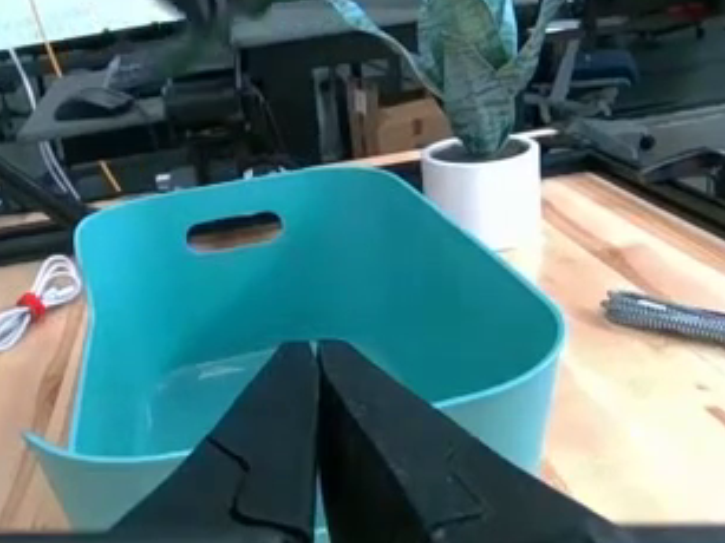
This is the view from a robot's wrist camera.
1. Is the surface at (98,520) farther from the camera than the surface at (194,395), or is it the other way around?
the surface at (194,395)
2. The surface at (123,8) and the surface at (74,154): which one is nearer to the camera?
the surface at (74,154)
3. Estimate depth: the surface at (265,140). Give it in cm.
74.4 cm
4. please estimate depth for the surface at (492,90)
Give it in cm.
60.2 cm
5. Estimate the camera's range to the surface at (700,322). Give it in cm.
48.7 cm
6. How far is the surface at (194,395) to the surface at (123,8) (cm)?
279.3 cm
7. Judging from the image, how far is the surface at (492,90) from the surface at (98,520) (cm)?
47.6 cm
